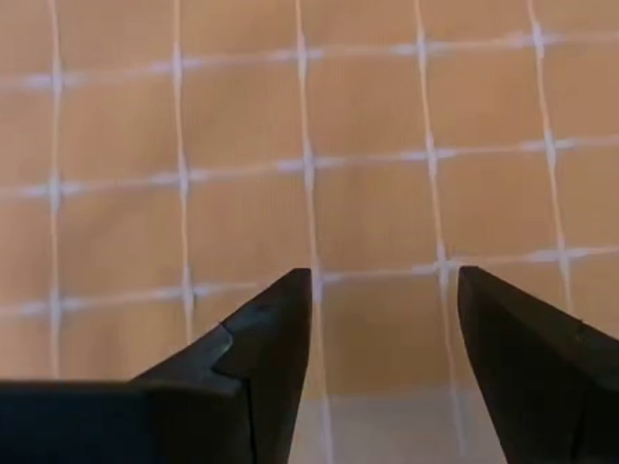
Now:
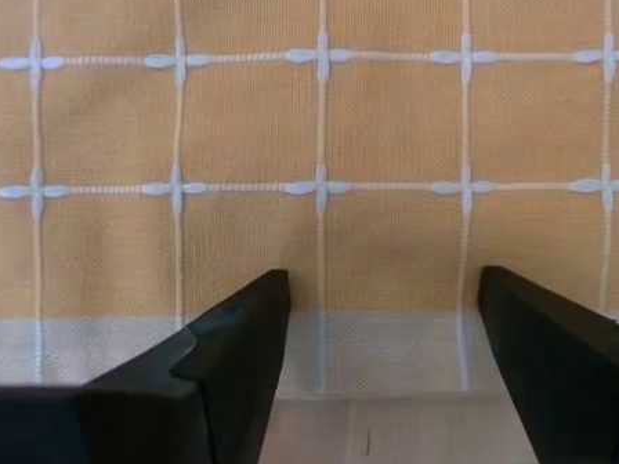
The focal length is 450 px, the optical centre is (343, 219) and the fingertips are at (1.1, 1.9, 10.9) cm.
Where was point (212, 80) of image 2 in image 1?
[212, 192]
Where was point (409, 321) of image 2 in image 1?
[407, 398]
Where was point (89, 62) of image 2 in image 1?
[103, 185]
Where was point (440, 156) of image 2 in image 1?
[417, 239]
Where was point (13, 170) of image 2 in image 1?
[33, 287]
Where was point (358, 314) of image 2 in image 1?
[359, 398]
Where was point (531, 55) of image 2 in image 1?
[485, 149]
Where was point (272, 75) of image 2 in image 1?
[266, 183]
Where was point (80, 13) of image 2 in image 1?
[94, 143]
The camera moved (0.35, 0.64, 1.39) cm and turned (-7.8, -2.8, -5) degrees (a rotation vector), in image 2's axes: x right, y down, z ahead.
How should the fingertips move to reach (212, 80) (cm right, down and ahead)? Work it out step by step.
Match in image 1: (212, 192)
Lens distortion: small
Corrected for the turn = (212, 192) rotated by (7.8, 2.8, 5) degrees = (239, 120)
Parallax in y = 120 - 80 = 40 px
Pixels from centre = 120 - 219 = -99 px
Depth = (focal length · move down - pixels from centre · move ahead) / parallax = (450 · 0.64 - (-99) · 1.39) / 40 = (288 - (-137.61)) / 40 = 425.61 / 40 = 10.6 cm
Right of the camera = (x - centre x) · depth / focal length = (212 - 343) · 10.6 / 450 = -3.1 cm
Down from the camera = (y - centre y) · depth / focal length = (80 - 219) · 10.6 / 450 = -3.3 cm
From the fingertips = (right, down, depth) - fingertips = (-3.1, -3.3, 10.6) - (1.1, 1.9, 10.9) = (-4.2, -5.2, -0.3) cm
Between the fingers? no
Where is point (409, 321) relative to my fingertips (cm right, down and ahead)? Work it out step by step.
Match in image 1: (407, 398)
Lens distortion: small, but the shift is too small to rely on once the turn is undone
Depth ≈ 10.8 cm
Right of the camera = (x - centre x) · depth / focal length = (409 - 343) · 10.8 / 450 = 1.6 cm
Down from the camera = (y - centre y) · depth / focal length = (321 - 219) · 10.8 / 450 = 2.4 cm
From the fingertips = (right, down, depth) - fingertips = (1.6, 2.4, 10.8) - (1.1, 1.9, 10.9) = (0.5, 0.5, -0.1) cm
Between the fingers? yes
